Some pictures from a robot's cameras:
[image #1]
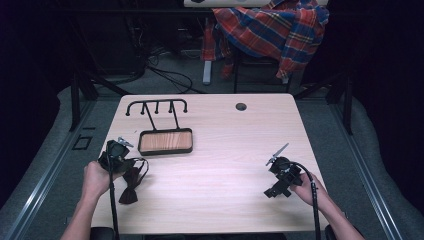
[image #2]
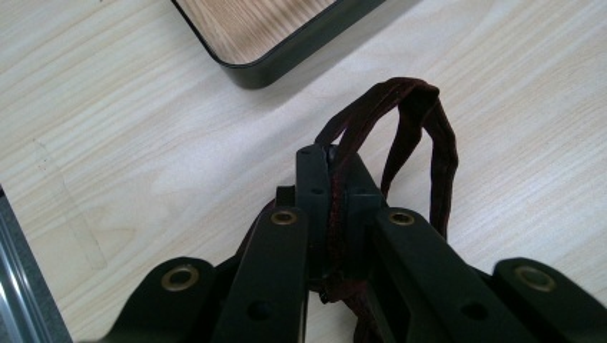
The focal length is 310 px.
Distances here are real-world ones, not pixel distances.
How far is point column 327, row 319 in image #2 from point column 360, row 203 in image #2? 10.0cm.
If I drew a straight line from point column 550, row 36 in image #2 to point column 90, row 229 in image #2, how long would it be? 27.8cm.
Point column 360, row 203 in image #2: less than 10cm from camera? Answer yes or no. Yes.
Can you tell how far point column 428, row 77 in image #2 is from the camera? 17.1cm.
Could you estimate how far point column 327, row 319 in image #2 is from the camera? 15.9cm.
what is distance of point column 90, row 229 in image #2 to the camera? 17.7cm.
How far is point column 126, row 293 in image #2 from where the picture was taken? 17.0cm.
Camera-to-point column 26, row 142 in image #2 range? 18.8cm.
